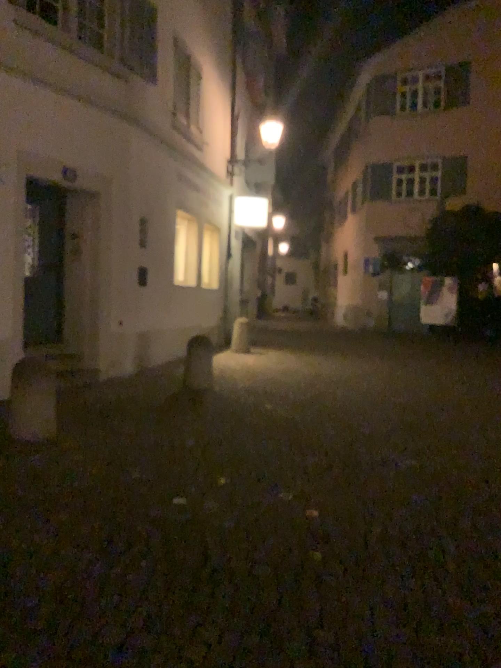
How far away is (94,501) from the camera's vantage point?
11.8ft

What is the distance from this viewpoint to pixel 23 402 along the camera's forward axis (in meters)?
4.75

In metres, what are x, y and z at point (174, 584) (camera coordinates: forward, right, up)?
(2.73, -0.36, -1.24)

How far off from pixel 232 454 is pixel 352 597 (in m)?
2.12

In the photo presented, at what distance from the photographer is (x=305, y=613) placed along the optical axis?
2.54 meters

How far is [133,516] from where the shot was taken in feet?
11.2

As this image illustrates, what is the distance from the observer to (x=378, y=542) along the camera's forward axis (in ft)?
10.8

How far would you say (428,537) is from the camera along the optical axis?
11.1ft

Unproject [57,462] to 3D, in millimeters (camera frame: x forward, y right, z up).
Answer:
(4219, -1431, -1007)

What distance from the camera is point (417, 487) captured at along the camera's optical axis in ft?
13.8

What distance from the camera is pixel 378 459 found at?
482 centimetres

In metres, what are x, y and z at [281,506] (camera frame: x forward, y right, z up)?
(3.71, 0.21, -1.18)

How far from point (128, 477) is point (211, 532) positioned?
100 cm

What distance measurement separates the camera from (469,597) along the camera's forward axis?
9.08 feet
